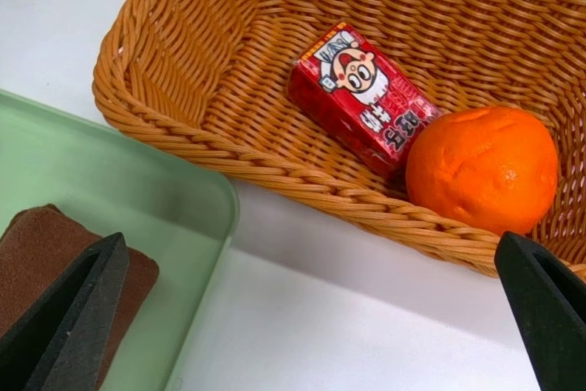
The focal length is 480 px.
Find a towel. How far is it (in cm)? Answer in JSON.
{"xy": [46, 238], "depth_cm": 23.2}
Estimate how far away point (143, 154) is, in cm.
31.1
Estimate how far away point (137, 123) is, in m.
0.23
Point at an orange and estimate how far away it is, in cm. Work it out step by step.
Position in the image: (482, 155)
Edges: (414, 144), (557, 185)
Size in the image = sqrt((557 - 414)^2 + (185 - 144)^2) = 149 px
True size ≈ 7.4 cm
Distance = focal length * true size / size in the image = 480 * 7.4 / 149 = 23.8 cm
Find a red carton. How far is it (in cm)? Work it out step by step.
Position in the image: (351, 89)
Edges: (331, 134), (393, 63)
Size in the image = sqrt((393 - 331)^2 + (134 - 63)^2) = 94 px
True size ≈ 5.7 cm
Distance = focal length * true size / size in the image = 480 * 5.7 / 94 = 29.1 cm
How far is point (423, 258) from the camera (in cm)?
31.0
